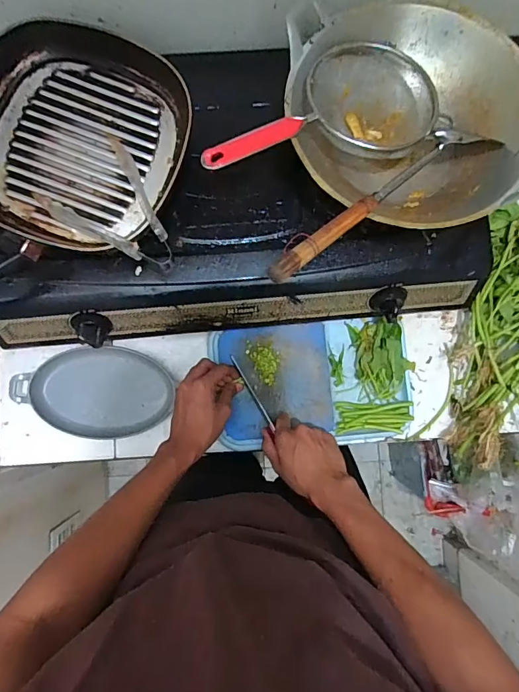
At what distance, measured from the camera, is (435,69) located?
57.1cm

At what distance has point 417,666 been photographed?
1.167 feet

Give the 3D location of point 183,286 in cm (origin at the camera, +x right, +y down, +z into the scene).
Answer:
(-10.1, -7.9, 57.8)

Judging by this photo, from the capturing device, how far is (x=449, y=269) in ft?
1.960

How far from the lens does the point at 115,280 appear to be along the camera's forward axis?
0.577m

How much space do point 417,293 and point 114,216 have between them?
432 millimetres

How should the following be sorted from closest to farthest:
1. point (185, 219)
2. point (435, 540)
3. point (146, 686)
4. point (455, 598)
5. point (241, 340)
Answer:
point (146, 686), point (455, 598), point (185, 219), point (241, 340), point (435, 540)

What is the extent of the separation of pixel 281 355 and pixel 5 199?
422 millimetres

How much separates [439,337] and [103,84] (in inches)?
24.08

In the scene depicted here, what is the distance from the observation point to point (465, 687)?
0.348 metres

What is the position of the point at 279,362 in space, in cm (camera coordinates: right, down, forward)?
(3.0, 2.5, 66.9)

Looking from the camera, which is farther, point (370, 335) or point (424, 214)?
point (370, 335)

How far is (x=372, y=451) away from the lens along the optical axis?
59.85 inches

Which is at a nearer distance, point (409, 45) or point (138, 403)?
point (409, 45)

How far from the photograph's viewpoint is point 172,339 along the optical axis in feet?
2.266

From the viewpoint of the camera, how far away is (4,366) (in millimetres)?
673

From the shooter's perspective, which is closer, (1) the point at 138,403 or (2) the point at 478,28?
(2) the point at 478,28

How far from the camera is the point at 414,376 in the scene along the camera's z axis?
2.328 ft

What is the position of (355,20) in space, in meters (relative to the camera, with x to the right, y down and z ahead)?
(0.117, -0.399, 0.535)

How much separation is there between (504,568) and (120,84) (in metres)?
1.379

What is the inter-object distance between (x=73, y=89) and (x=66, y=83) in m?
0.012

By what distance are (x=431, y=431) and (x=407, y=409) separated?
6.5 cm

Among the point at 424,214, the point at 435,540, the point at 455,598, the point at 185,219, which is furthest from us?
the point at 435,540
